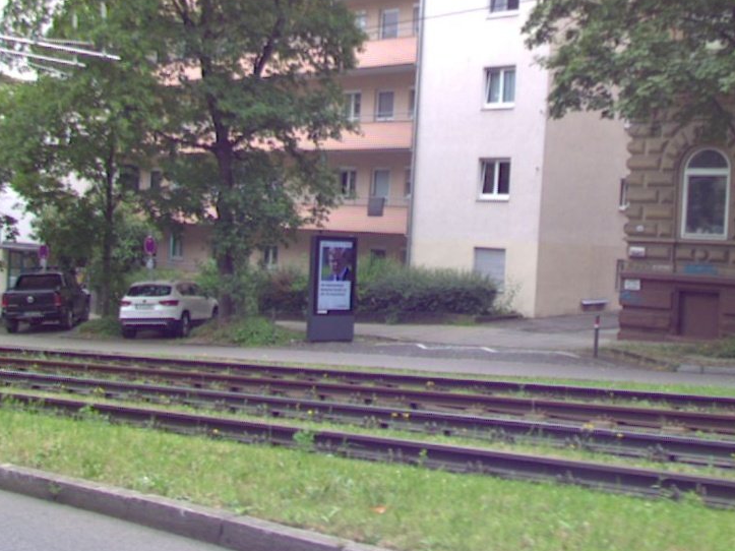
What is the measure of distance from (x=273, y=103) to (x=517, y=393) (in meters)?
14.0

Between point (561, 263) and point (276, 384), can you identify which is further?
point (561, 263)

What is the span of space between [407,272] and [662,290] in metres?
9.12

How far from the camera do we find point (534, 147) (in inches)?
1182

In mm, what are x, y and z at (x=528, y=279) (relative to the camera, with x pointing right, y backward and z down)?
(4822, -30191, 97)

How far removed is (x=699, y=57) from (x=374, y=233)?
17.4 metres

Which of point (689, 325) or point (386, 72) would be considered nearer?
point (689, 325)

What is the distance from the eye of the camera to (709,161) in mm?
26510

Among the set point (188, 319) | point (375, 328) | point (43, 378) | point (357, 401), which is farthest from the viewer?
point (375, 328)

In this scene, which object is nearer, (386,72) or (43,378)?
(43,378)

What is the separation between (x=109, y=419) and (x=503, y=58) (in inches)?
909

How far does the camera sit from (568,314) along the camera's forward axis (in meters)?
31.4

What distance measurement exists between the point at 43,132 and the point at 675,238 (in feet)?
51.0

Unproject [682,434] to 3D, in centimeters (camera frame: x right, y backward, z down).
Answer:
(295, -939, 144)

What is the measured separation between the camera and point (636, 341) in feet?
80.0

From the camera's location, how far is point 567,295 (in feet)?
103

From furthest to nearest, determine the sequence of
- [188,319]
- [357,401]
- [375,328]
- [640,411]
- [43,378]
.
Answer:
[375,328]
[188,319]
[43,378]
[357,401]
[640,411]

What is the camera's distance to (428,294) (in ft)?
96.9

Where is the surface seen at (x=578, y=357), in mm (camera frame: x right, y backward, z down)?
(4625, -21958, 1729)

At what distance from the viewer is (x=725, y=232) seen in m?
24.3

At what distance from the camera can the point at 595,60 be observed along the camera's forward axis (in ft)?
56.7

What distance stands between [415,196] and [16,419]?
23379mm

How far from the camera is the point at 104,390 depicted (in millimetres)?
12853
